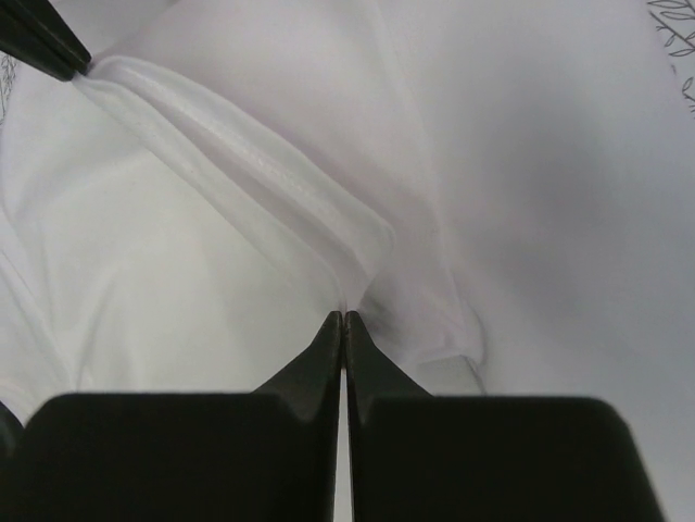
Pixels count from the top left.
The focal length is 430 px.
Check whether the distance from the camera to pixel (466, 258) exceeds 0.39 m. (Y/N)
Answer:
N
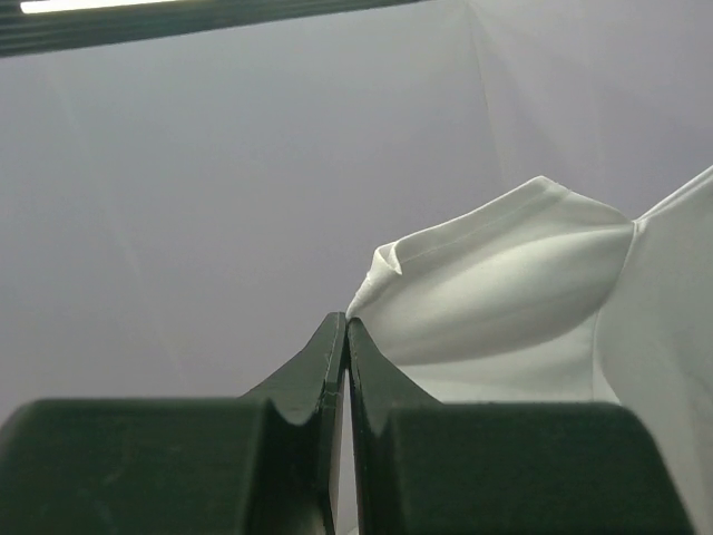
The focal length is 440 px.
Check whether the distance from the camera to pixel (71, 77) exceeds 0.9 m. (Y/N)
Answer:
N
